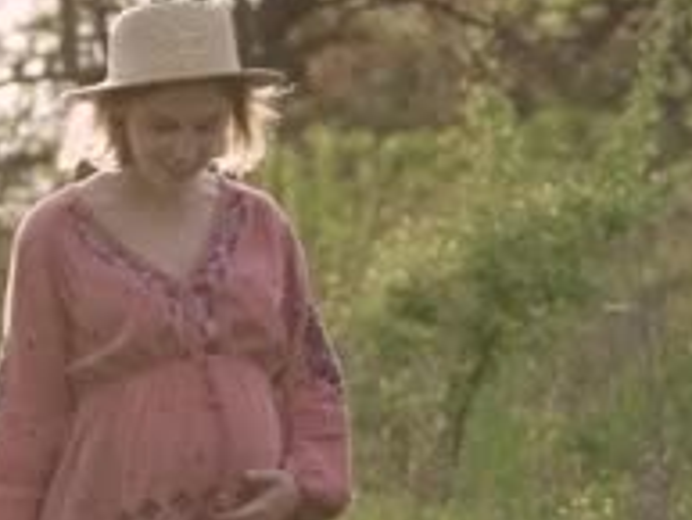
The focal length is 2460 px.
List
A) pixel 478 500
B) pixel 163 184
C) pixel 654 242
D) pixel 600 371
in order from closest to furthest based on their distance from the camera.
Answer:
pixel 163 184 → pixel 478 500 → pixel 600 371 → pixel 654 242

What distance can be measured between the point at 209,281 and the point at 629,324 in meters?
8.52

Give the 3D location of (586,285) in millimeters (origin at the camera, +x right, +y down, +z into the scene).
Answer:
(997, 106, 10331)

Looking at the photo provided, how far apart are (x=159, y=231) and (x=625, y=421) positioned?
6.35 m

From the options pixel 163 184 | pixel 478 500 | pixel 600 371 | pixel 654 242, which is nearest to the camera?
pixel 163 184

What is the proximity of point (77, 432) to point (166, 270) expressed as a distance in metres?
0.30

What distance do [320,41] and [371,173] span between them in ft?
14.2

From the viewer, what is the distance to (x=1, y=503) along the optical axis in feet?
13.0

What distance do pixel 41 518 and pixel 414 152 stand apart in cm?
1008

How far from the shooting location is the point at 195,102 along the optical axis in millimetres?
4007

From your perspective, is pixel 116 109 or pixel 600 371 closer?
pixel 116 109

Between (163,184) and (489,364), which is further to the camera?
(489,364)

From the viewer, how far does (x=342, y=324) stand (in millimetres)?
10970

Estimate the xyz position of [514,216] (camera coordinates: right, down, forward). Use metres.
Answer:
(0.69, -0.17, 10.14)

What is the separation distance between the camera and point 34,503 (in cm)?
400

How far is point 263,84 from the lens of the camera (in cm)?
427

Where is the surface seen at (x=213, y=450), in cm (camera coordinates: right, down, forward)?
(-21, 31, 398)

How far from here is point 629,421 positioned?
10.2 metres

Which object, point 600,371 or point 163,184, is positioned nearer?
point 163,184

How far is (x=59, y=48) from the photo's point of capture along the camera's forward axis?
55.4 ft

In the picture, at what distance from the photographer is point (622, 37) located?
1595 cm

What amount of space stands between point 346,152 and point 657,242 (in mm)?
2447

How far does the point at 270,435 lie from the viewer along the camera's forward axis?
4060 millimetres
